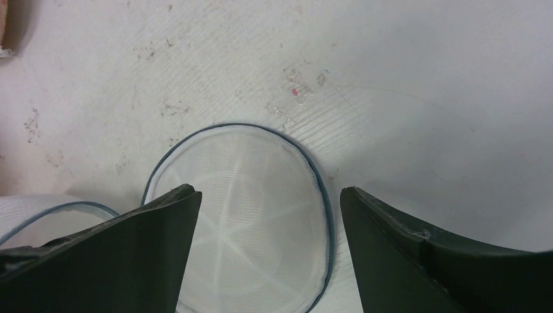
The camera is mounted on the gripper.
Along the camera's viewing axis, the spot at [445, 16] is 170 mm out.
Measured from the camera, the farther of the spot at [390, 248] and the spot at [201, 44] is the spot at [201, 44].
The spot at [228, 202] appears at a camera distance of 225 mm.
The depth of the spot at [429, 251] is 67 mm.
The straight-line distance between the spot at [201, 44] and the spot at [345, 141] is 137 mm.
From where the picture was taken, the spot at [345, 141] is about 193 mm away.
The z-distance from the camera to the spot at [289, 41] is 202 mm.
